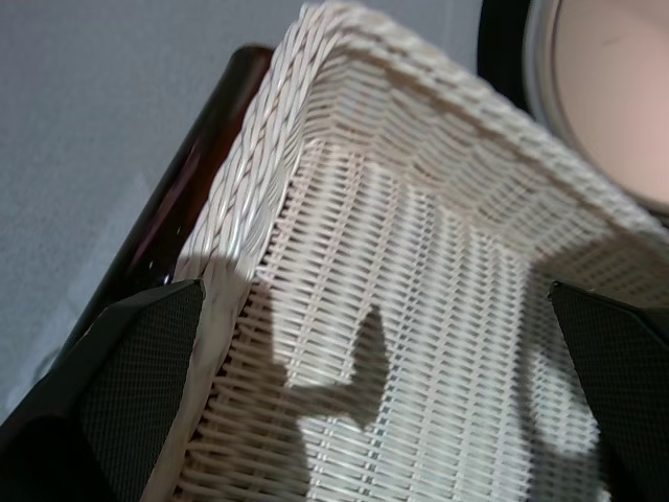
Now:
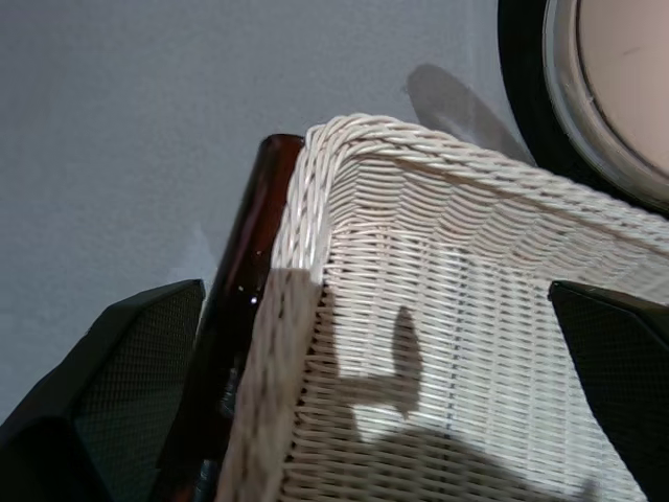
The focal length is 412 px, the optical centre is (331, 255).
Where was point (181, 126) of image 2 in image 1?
[140, 70]
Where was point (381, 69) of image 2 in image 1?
hidden
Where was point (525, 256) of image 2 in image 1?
[490, 215]
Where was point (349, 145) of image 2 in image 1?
[343, 34]
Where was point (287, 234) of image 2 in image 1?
[266, 94]
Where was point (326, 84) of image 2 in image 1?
hidden
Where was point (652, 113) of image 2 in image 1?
[618, 104]
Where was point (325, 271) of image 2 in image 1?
[289, 186]
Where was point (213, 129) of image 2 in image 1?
[175, 81]
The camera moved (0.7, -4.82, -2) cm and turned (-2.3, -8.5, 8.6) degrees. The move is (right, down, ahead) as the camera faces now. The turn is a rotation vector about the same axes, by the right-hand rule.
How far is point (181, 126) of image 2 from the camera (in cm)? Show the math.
Same point in image 1: (140, 70)
Lens distortion: small
Without the rotation = (140, 70) rotated by (2.3, 8.5, -8.6) degrees = (182, 87)
Disparity in y = 87 - 126 = -39 px
Pixels from centre = 87 - 255 = -168 px
Depth = (focal length * move down - pixels from centre * move ahead) / disparity = (412 * (-4.82) - (-168) * (-2)) / (-39) = (-1985.84 - 336) / (-39) = -2321.84 / (-39) = 59.5 cm
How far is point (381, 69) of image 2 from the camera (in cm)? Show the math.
Same point in image 1: hidden, so can't triangulate
Depth by eye ≈ 67.5 cm
